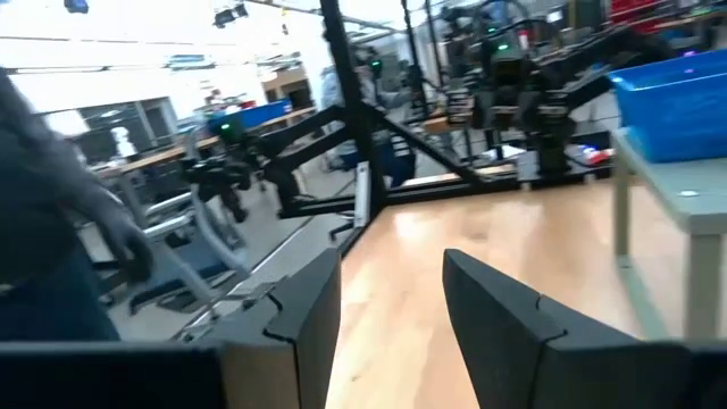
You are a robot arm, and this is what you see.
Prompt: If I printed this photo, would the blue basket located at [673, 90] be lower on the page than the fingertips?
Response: no

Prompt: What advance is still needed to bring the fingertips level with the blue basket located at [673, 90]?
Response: 156 millimeters

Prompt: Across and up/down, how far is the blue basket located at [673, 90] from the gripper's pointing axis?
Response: right by 194 millimeters, then up by 39 millimeters

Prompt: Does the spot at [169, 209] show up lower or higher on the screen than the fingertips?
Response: higher

